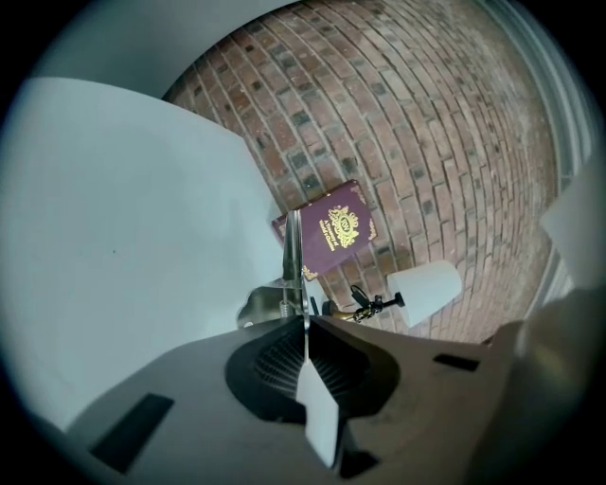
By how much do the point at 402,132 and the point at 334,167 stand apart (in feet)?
0.712

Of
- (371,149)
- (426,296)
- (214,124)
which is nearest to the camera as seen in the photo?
(214,124)

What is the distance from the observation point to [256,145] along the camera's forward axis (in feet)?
1.143

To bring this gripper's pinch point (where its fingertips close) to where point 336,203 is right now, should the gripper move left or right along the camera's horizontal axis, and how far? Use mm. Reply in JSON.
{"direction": "right", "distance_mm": 62}

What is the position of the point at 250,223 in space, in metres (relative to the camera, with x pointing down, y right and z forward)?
(-0.035, -0.099, 0.250)

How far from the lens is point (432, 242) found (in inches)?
14.53

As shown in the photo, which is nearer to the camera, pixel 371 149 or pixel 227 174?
pixel 227 174

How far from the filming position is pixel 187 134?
0.160 metres

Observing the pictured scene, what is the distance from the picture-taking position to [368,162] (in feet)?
1.072

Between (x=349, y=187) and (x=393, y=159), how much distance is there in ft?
0.525

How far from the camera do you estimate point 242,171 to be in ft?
0.947

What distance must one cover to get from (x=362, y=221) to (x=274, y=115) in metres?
0.374

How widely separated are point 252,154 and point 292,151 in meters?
0.117

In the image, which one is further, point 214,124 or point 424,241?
point 424,241

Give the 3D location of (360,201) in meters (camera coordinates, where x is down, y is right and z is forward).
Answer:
(-0.098, 0.132, 0.320)

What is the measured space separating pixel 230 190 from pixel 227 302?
0.608 ft

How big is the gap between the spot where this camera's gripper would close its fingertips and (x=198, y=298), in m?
0.114

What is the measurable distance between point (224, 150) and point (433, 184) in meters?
0.541

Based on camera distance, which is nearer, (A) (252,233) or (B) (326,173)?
(A) (252,233)

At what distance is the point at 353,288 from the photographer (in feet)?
1.386

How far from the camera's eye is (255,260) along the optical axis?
0.731 ft

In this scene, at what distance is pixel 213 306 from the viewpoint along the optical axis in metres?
0.129

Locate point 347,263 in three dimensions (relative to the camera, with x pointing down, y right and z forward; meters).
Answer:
(0.068, 0.133, 0.436)

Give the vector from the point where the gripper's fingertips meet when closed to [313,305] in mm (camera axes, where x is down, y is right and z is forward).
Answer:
(102, 14, 223)

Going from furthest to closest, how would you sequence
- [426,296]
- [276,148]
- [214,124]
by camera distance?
1. [276,148]
2. [426,296]
3. [214,124]

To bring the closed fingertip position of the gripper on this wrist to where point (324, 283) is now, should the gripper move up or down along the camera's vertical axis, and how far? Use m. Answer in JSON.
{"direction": "down", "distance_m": 0.088}

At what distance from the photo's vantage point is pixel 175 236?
118mm
